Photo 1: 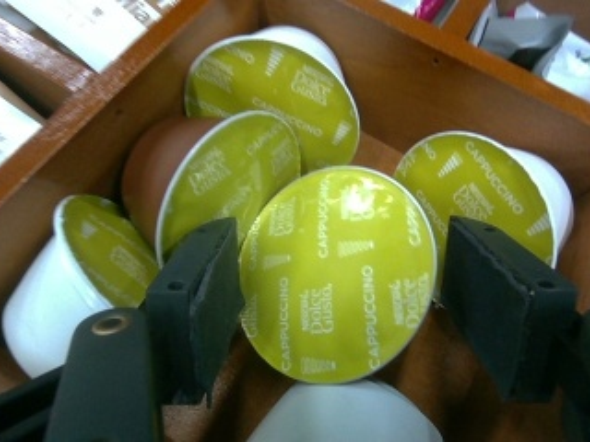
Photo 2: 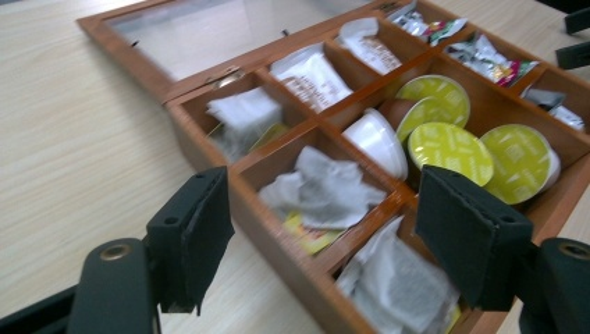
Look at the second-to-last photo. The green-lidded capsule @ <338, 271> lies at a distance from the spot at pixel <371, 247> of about one centimetre.
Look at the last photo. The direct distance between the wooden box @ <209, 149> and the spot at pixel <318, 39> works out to thirteen centimetres.
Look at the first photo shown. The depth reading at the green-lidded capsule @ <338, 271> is nine centimetres.
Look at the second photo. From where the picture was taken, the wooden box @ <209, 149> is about sixteen centimetres away.
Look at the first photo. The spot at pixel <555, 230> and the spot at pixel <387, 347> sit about five centimetres from each other.
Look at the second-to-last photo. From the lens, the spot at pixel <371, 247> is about eight centimetres away.
